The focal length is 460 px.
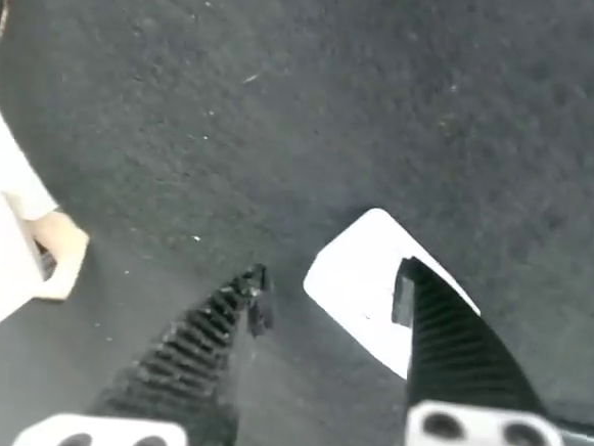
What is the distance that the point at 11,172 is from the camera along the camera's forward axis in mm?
178

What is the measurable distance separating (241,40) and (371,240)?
70mm

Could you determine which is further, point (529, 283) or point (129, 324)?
point (129, 324)

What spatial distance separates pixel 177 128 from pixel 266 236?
45mm

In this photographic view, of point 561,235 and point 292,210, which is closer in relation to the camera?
point 561,235

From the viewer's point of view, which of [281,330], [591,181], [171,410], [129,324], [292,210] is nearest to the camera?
[171,410]

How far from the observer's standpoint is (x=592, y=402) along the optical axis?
150 mm

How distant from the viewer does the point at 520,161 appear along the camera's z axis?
0.121 metres

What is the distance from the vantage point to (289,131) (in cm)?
13.6

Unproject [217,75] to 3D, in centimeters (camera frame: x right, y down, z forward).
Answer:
(-2.3, -4.3, 13.4)

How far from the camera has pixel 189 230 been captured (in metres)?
0.167

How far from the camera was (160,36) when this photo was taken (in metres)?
0.134

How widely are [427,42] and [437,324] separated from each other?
0.222 feet

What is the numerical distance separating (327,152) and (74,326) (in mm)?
153

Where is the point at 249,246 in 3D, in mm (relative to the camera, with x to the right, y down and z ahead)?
(-16, 8, 162)

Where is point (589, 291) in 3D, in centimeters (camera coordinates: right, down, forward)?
(8.3, 1.9, 13.2)

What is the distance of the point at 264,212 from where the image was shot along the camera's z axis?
0.502 feet

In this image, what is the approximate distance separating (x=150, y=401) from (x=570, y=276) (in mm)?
116

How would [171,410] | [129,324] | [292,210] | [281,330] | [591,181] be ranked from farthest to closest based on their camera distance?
[129,324]
[281,330]
[292,210]
[591,181]
[171,410]

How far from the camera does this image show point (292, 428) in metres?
0.203

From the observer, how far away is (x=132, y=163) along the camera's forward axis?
0.160 metres

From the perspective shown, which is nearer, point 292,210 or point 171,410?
point 171,410

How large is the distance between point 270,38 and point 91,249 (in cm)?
11.5
